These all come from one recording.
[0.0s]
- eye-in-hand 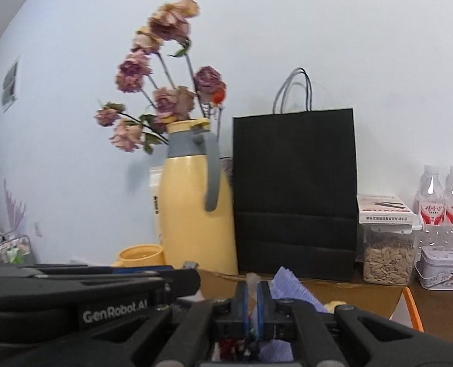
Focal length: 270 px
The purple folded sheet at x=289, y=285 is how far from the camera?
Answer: about 0.266 m
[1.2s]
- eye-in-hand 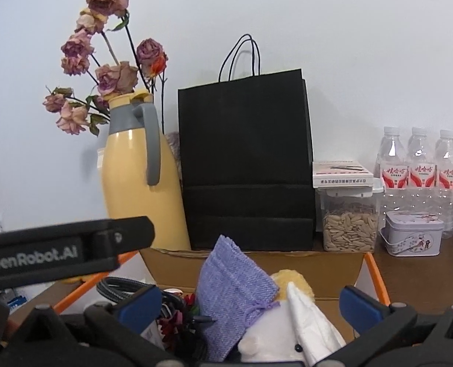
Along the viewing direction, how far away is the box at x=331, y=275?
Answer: about 0.310 m
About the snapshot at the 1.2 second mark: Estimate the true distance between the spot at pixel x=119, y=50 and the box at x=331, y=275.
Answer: about 0.766 m
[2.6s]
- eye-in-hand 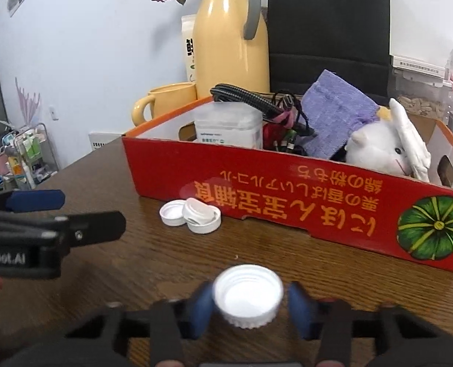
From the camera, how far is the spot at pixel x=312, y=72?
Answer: about 0.508 m
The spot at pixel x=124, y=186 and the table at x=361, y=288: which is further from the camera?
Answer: the spot at pixel x=124, y=186
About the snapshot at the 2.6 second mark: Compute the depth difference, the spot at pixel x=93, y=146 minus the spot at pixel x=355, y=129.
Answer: about 1.020 m
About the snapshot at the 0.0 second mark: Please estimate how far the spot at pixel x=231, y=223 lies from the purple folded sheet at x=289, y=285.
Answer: about 0.240 m
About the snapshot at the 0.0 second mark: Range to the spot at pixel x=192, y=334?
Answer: about 0.068 m
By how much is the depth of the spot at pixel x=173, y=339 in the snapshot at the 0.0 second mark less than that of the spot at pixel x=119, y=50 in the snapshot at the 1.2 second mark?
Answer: 0.617 m
